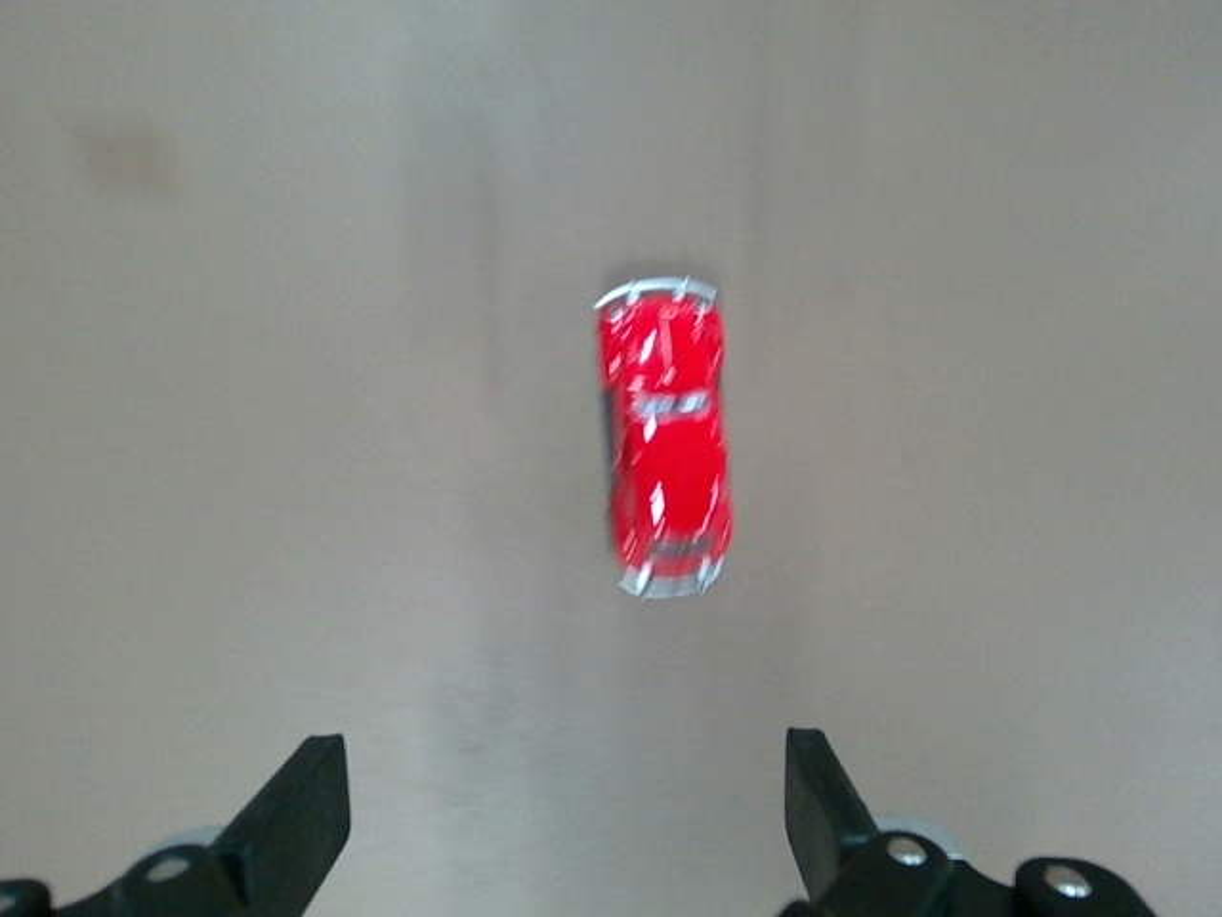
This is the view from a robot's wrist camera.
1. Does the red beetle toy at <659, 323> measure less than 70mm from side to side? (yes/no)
yes
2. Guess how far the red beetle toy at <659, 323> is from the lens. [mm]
267mm
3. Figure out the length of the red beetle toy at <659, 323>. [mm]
125mm
